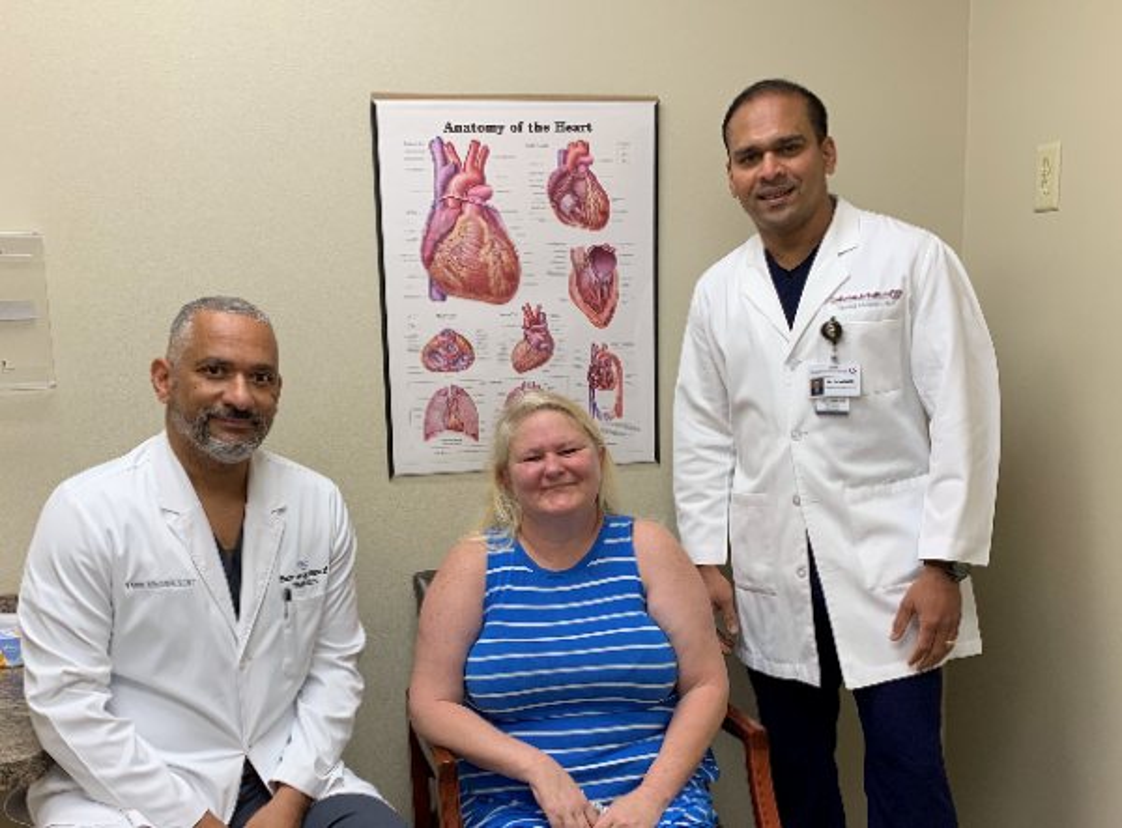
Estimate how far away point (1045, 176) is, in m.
2.180
